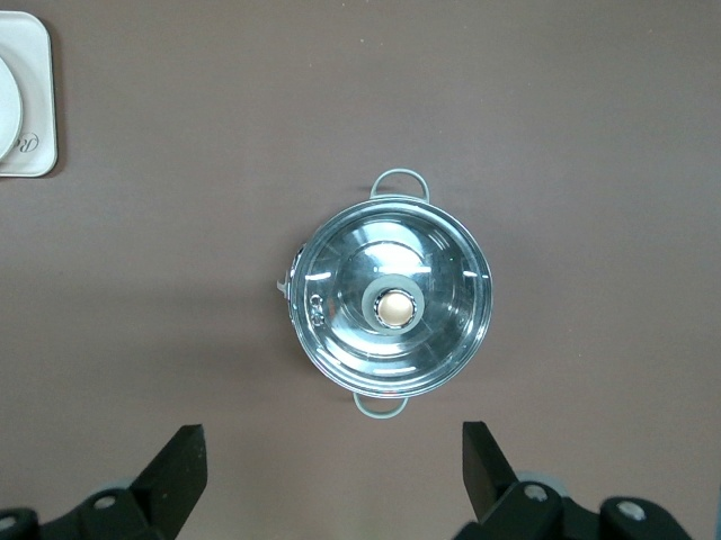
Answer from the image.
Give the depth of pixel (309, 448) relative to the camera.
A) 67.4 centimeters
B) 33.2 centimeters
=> A) 67.4 centimeters
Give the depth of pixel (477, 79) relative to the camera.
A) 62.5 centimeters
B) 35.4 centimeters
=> A) 62.5 centimeters
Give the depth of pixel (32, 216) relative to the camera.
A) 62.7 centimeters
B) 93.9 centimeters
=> A) 62.7 centimeters
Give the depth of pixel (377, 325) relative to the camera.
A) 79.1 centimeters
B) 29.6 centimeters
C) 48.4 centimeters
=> C) 48.4 centimeters
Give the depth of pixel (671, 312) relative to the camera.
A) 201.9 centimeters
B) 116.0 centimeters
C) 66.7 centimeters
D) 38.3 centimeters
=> C) 66.7 centimeters
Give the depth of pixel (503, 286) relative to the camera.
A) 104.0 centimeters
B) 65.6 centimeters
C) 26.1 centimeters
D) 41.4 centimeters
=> B) 65.6 centimeters
